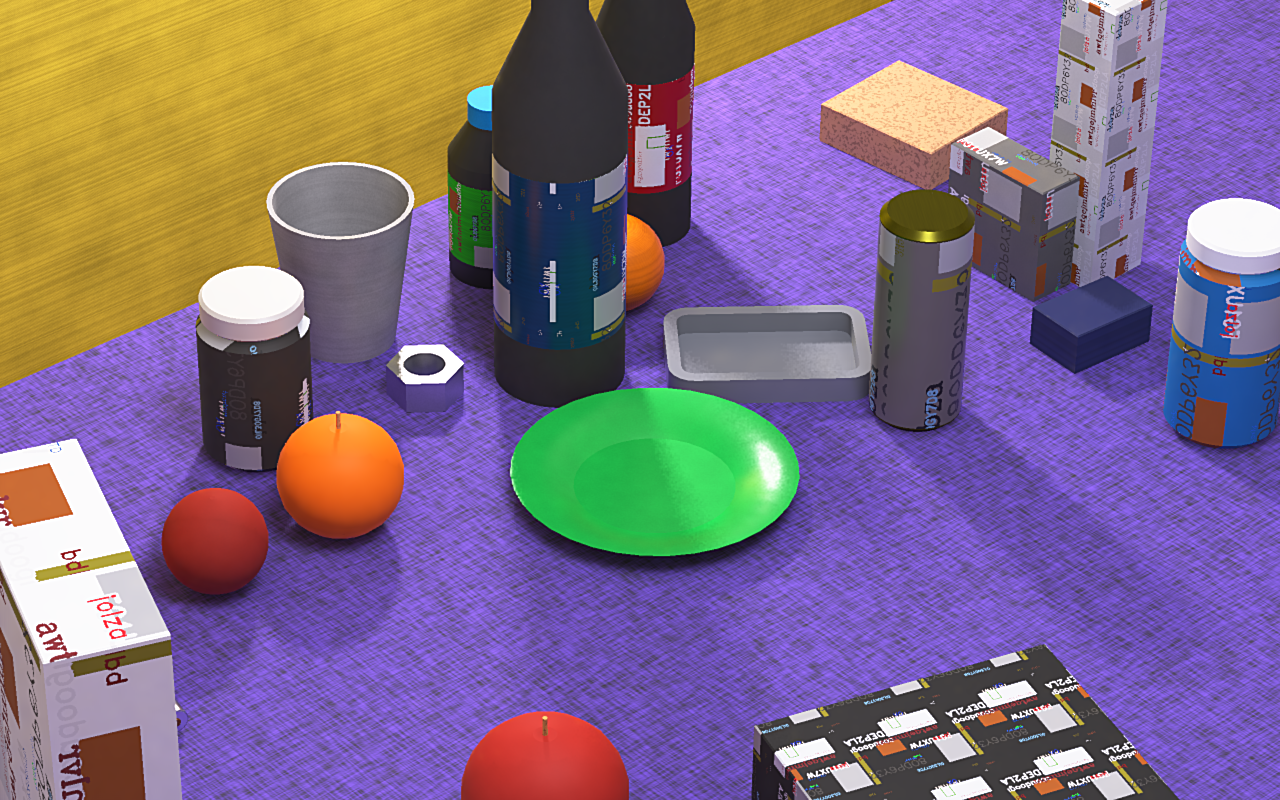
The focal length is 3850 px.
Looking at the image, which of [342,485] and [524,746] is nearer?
[524,746]

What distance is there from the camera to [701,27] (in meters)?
2.927

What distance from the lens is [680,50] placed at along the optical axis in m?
2.275

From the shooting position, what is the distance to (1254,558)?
2093 mm

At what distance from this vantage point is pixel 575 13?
2086 mm

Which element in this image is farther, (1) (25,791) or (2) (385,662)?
(2) (385,662)

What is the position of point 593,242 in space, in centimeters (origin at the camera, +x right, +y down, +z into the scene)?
(-2.6, -8.8, 214.6)

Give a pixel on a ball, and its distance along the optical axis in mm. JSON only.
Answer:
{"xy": [215, 541], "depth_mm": 2018}

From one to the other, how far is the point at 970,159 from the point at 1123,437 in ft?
0.697

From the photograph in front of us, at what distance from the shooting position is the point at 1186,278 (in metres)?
2.130

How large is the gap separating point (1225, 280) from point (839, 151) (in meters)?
0.395

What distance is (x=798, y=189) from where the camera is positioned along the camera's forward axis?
94.65 inches

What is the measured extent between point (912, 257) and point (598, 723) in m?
0.333

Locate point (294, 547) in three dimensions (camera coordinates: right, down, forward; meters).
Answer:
(-0.188, 0.080, 2.090)

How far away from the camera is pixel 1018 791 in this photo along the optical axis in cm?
183.4

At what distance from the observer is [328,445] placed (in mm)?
2062

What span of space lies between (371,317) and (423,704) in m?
0.318

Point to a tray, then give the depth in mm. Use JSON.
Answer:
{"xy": [768, 353], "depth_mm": 2246}

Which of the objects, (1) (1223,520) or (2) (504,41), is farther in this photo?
(2) (504,41)
